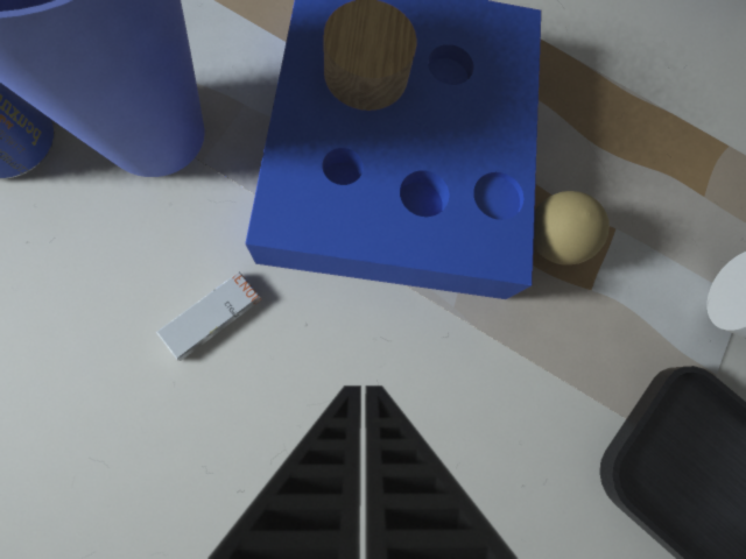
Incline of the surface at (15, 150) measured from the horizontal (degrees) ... 90°
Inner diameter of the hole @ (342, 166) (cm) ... 2.2 centimetres
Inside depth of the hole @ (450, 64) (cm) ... 1.1 centimetres
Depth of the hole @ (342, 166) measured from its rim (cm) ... 1.7 centimetres
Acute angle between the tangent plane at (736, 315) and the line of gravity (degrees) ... 0°
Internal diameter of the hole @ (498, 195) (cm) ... 2.8 centimetres
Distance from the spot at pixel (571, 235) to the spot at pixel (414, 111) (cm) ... 11.1 centimetres
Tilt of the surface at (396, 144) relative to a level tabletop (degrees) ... 0°
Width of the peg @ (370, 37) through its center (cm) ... 4.8 centimetres
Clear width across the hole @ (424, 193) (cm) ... 2.7 centimetres
